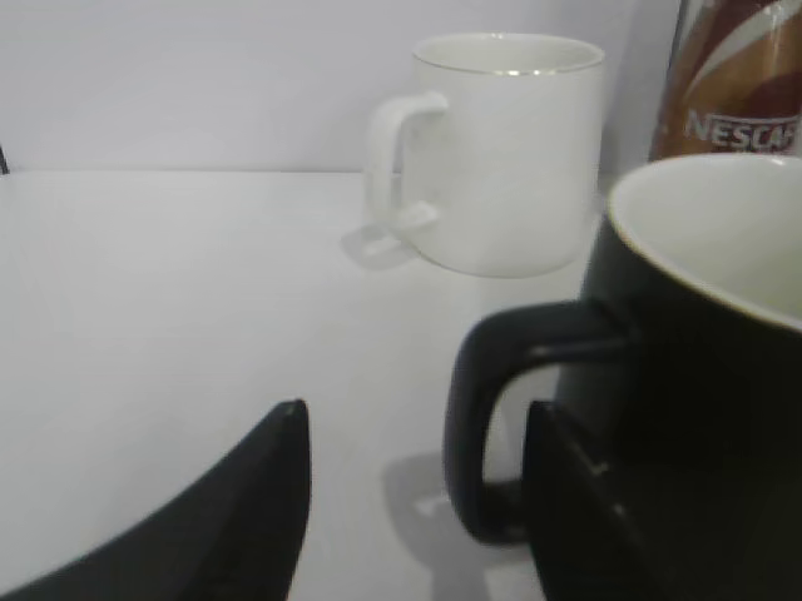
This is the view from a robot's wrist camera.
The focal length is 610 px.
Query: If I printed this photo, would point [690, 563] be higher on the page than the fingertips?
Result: no
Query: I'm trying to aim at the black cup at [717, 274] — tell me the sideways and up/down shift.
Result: 0.077 m right, 0.018 m up
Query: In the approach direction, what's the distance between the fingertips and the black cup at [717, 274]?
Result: 0.046 m
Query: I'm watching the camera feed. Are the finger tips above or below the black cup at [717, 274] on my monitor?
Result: below
